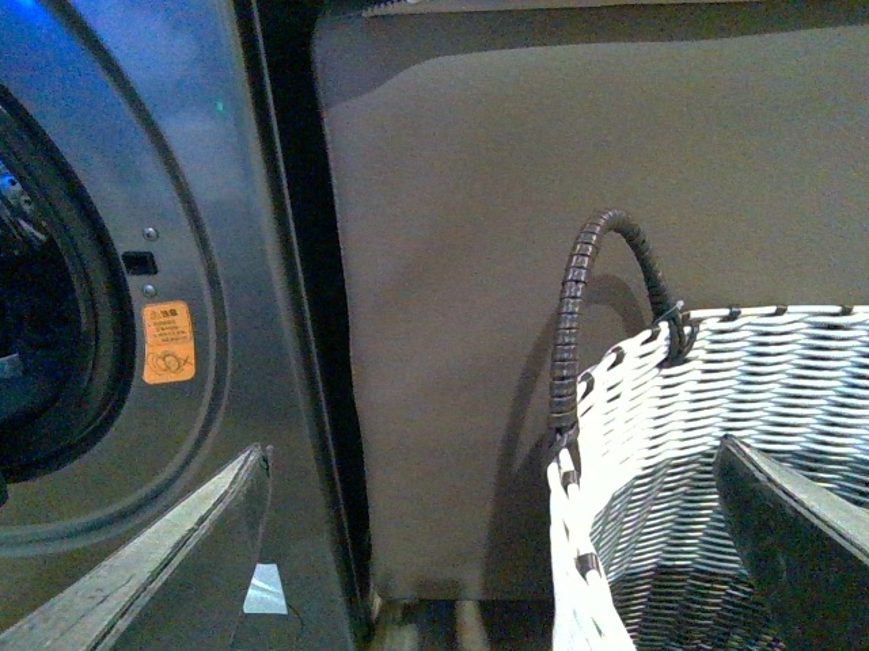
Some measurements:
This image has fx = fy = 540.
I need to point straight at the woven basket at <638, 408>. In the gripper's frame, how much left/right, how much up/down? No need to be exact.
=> 12 cm to the right; 14 cm down.
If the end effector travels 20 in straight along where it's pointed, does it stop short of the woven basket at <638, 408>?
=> No.
